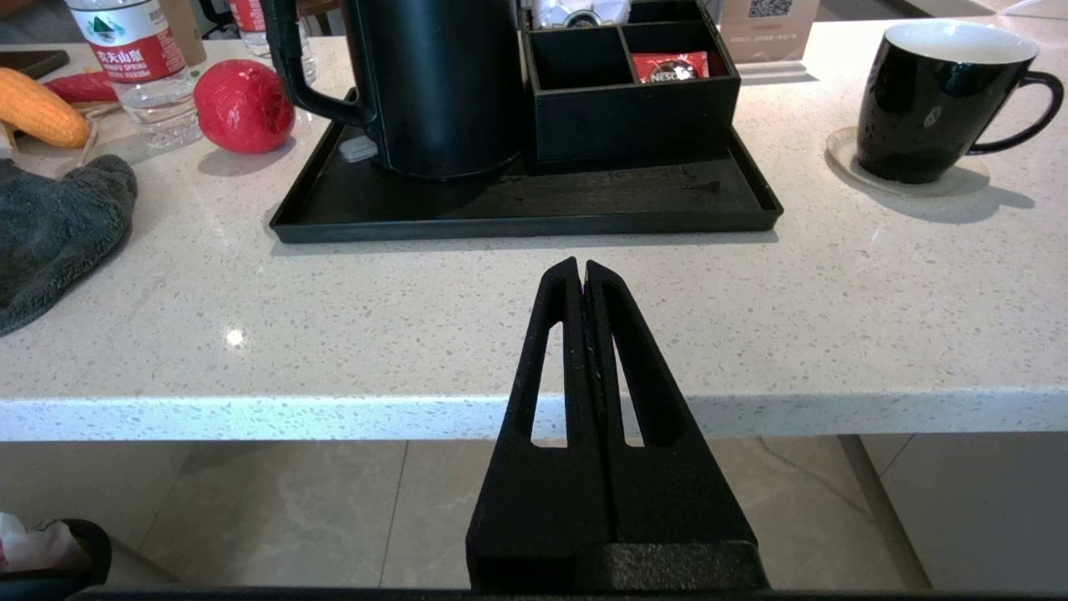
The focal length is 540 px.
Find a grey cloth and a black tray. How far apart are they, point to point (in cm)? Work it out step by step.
Grey cloth: at (51, 226), depth: about 37.5 cm
Black tray: at (535, 208), depth: about 41.0 cm
Gap in the image plane: about 33.8 cm
Depth gap = 41.0 - 37.5 = 3.5 cm
Distance = sqrt(gap in the image plane^2 + depth gap^2) = sqrt(33.8^2 + 3.5^2) = 34.0 cm
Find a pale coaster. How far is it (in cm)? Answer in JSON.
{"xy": [843, 154], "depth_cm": 45.2}
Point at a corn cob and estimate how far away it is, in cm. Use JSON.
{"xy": [38, 108], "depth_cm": 48.7}
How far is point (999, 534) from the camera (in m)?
0.78
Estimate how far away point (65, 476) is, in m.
1.12
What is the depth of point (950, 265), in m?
0.35
